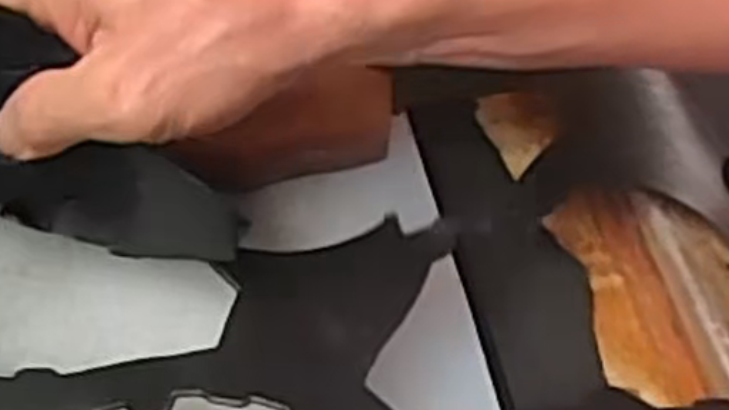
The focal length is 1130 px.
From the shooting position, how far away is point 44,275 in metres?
0.40

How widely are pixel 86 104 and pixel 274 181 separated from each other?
0.11 meters

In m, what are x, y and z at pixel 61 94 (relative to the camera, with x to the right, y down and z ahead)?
(-0.093, -0.034, 0.339)

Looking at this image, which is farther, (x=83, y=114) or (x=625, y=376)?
(x=625, y=376)

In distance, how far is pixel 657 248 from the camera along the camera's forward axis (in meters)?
0.45

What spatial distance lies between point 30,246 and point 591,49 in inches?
8.15

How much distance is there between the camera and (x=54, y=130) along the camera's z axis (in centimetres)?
34.2

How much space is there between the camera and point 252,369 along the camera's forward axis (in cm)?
34.5

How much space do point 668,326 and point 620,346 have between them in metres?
0.02

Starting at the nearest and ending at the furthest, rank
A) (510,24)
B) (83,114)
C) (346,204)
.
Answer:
1. (83,114)
2. (510,24)
3. (346,204)

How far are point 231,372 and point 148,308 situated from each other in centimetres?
6.3

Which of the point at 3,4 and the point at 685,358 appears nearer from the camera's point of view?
the point at 3,4

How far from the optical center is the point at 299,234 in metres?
0.43

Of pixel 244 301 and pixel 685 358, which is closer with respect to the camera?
pixel 244 301

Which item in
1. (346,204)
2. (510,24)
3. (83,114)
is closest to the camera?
(83,114)

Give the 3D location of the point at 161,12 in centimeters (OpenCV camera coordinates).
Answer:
(-6.0, -5.7, 33.1)

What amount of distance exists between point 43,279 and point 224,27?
0.430ft

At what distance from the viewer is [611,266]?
46.4 cm

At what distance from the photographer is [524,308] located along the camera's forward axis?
0.41m

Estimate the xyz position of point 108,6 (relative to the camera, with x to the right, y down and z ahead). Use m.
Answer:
(-0.076, -0.060, 0.334)

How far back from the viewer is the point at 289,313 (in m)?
0.36

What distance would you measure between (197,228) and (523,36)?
0.12 meters

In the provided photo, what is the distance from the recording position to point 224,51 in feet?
1.09
